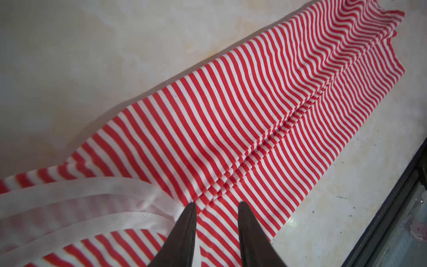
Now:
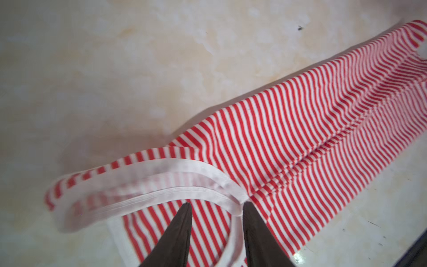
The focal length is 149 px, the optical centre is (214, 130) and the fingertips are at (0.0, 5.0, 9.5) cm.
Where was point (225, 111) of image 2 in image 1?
[142, 104]
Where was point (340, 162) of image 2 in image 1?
[302, 141]
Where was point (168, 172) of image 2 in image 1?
[63, 202]
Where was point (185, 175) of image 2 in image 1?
[93, 201]
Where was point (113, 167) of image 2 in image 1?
out of view
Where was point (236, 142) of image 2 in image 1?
[165, 142]
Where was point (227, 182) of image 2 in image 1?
[155, 196]
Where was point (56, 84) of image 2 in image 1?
out of view
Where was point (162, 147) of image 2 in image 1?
[46, 168]
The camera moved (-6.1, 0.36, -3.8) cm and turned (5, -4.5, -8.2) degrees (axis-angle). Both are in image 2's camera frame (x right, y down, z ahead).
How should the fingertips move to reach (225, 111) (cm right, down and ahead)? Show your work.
Same point in image 1: (142, 104)
Lens distortion: small
With the camera's turn undone = (142, 104) rotated by (-5, 4.5, 8.2) degrees = (160, 109)
Disparity in x = 160 − 225 = -65 px
Pixels from centre = 160 − 214 = -54 px
Depth = (focal length × move right − pixels from centre × move ahead) / disparity = (149 × (-6.1) − (-54) × (-3.8)) / (-65) = (-908.9 − 205.2) / (-65) = -1114.1 / (-65) = 17.1 cm
Right of the camera ≈ 1.3 cm
Down from the camera ≈ -2.0 cm
From the fingertips = (right, down, depth) − fingertips = (1.3, -2.0, 17.1) − (0.0, 5.0, 9.5) = (1.3, -7.0, 7.6) cm
Between the fingers? no
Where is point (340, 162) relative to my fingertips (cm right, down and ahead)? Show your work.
Same point in image 1: (302, 141)
Lens distortion: small
With the camera's turn undone = (302, 141) rotated by (-5, 4.5, 8.2) degrees = (316, 169)
Disparity in x = 316 − 340 = -24 px
Pixels from centre = 316 − 214 = 102 px
Depth = (focal length × move right − pixels from centre × move ahead) / disparity = (149 × (-6.1) − 102 × (-3.8)) / (-24) = (-908.9 − (-387.6)) / (-24) = -521.3 / (-24) = 21.7 cm
Right of the camera ≈ 18.3 cm
Down from the camera ≈ 4.4 cm
From the fingertips = (right, down, depth) − fingertips = (18.3, 4.4, 21.7) − (0.0, 5.0, 9.5) = (18.3, -0.6, 12.2) cm
Between the fingers? no
